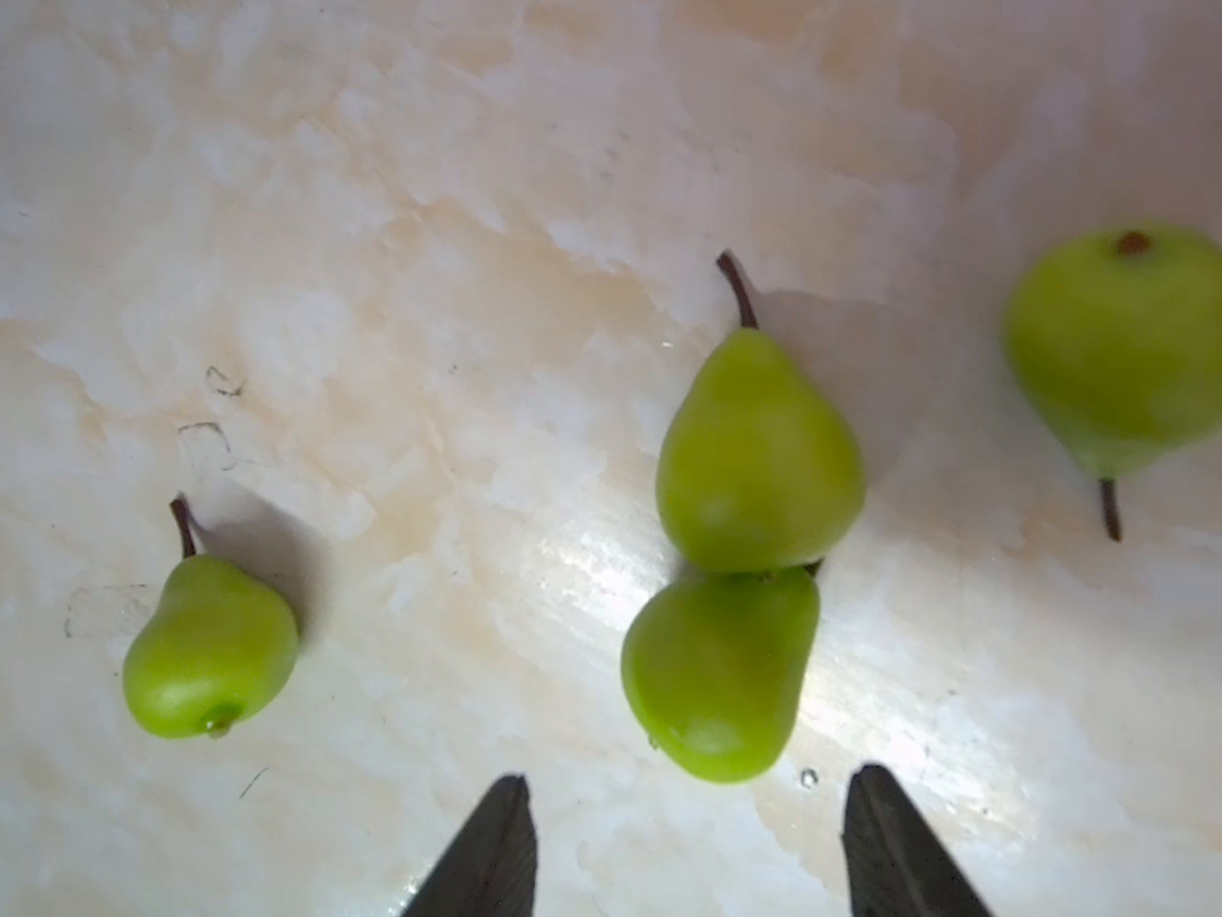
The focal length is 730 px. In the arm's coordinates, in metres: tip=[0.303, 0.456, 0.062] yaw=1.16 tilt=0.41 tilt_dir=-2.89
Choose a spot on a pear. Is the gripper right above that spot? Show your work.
Pear: at (213, 653)
Going straight down, the gripper lands at: (716, 731)
Offset right in the picture ≈ -0.100 m
Offset up in the picture ≈ -0.002 m
Picture right, in the arm's axes = (cos(yaw), sin(yaw)) = (cos(1.16), sin(1.16)) = (0.399, 0.917)
Picture up, in the arm's axes = (-sin(yaw), cos(yaw)) = (-0.917, 0.399)
Move = offset right × picture right + offset up × picture up = -0.100 × (0.399, 0.917) + (-0.002) × (-0.917, 0.399) = (-0.038, -0.092) m
Target = tip + move = (0.303, 0.456) + (-0.038, -0.092) = (0.265, 0.364) m
Distance to move = √((-0.038)² + (-0.092)²) = 0.100 m
Lined up (within 0.02 m)? 0.100 ≥ 0.02, so no
